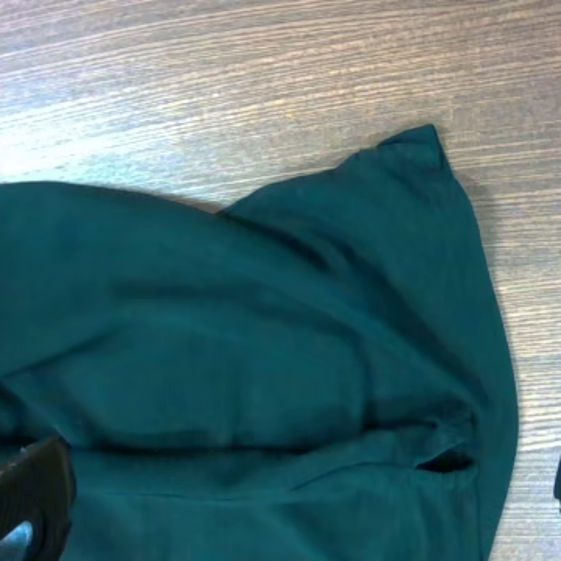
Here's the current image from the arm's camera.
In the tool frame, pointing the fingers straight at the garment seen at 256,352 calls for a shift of 4.3cm to the left and 9.5cm down.
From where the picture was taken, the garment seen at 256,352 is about 30.2cm away.
